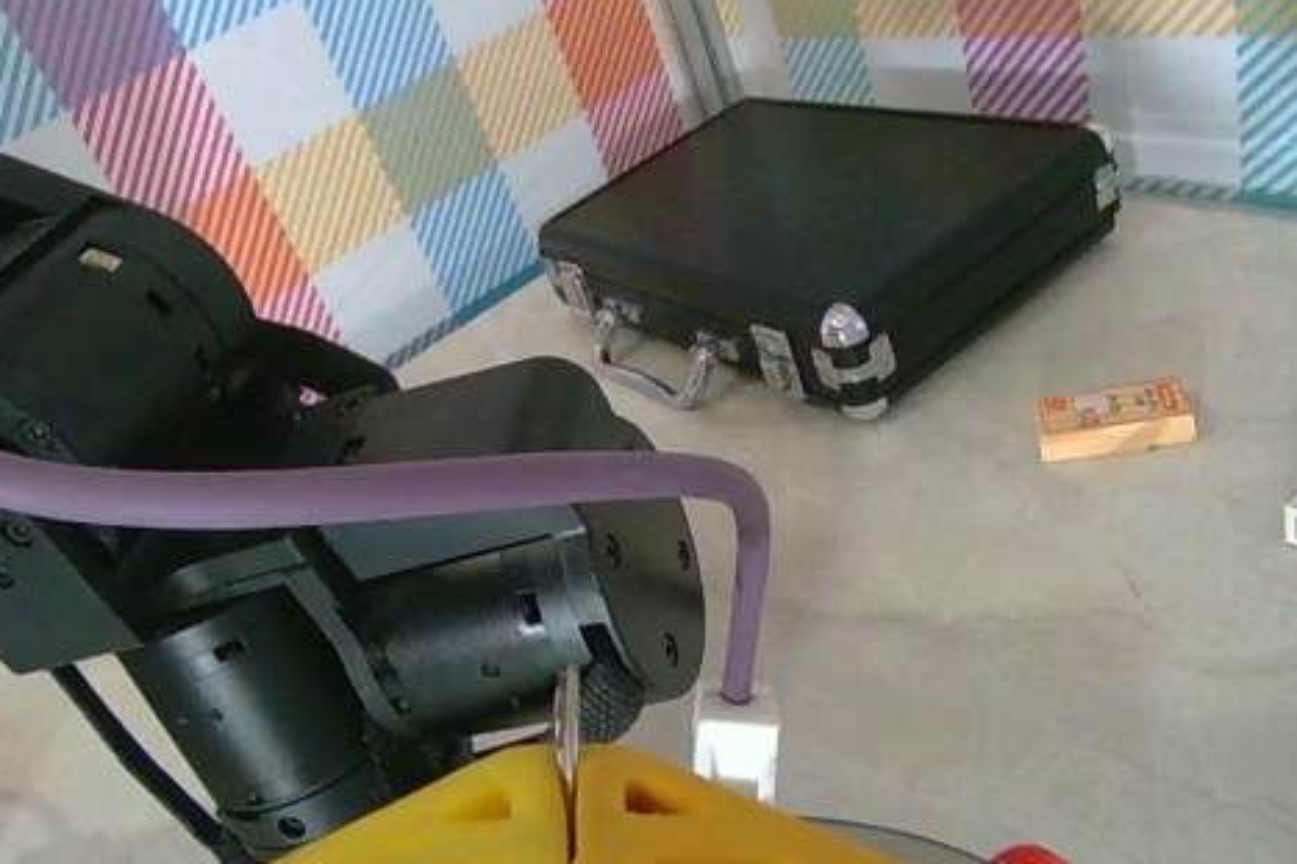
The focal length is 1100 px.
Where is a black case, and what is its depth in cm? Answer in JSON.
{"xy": [817, 245], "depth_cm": 56.3}
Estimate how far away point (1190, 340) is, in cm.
50.0
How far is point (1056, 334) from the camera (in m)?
0.541
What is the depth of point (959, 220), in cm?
53.0
